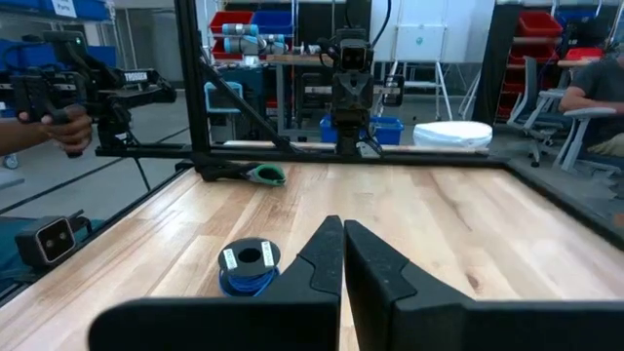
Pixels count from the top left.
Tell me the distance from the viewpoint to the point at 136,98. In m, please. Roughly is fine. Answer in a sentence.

From the viewpoint of this photo, the point at 136,98 is 0.86 metres away.

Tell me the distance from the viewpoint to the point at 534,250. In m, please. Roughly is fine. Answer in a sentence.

From the viewpoint of this photo, the point at 534,250 is 0.42 metres away.

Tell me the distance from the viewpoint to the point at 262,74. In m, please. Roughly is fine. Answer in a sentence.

From the viewpoint of this photo, the point at 262,74 is 2.45 metres away.

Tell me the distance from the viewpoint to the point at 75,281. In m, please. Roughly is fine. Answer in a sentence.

From the viewpoint of this photo, the point at 75,281 is 0.36 metres away.

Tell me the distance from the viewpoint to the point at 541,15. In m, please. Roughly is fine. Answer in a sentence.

From the viewpoint of this photo, the point at 541,15 is 3.83 metres away.

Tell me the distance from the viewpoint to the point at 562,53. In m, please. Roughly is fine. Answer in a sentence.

From the viewpoint of this photo, the point at 562,53 is 3.61 metres away.

